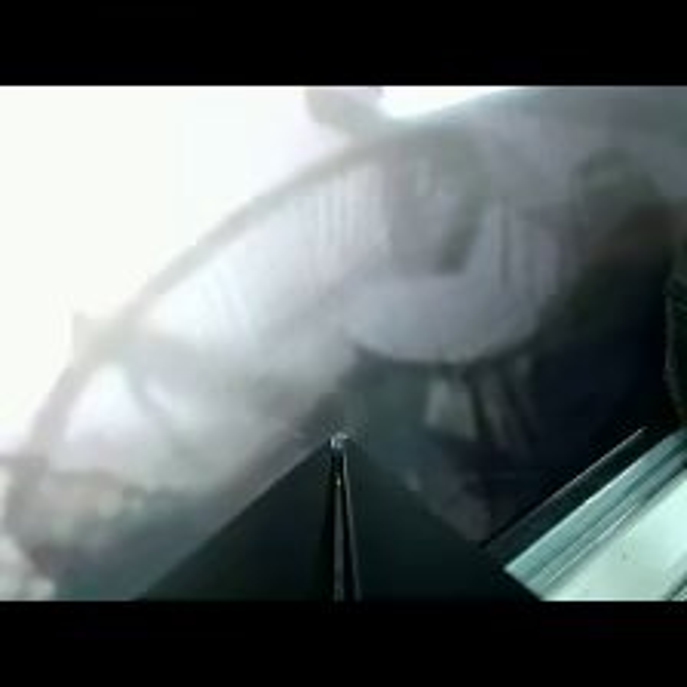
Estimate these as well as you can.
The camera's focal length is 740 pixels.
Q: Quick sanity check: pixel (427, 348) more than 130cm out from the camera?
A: No
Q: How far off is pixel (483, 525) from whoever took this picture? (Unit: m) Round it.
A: Approx. 0.58m
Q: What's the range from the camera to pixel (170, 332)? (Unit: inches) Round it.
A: Approx. 18in
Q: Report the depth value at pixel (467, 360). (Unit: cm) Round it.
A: Approx. 58cm
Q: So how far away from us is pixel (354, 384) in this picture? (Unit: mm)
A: Approx. 518mm
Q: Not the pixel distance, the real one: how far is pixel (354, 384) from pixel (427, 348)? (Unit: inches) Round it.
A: Approx. 3in
